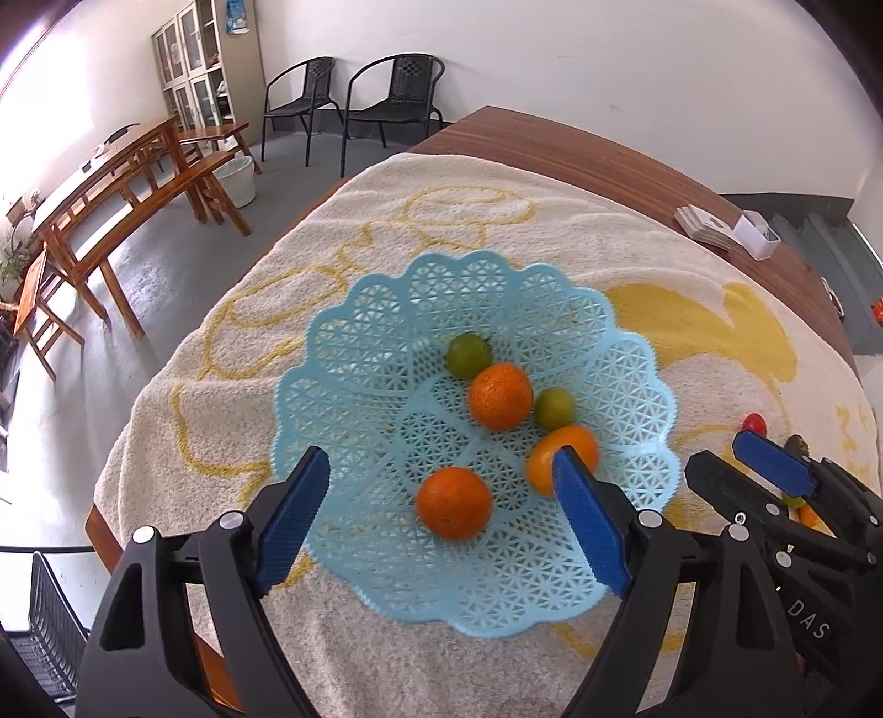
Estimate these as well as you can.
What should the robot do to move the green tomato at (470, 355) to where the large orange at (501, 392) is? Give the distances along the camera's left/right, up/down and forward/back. right: 0.6 inches, down: 0.8 inches, back: 1.0 inches
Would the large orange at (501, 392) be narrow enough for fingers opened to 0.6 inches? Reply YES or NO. NO
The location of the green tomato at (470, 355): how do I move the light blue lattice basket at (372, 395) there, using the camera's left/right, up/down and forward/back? right: 2.4 inches, up: 1.0 inches, forward: 0.1 inches
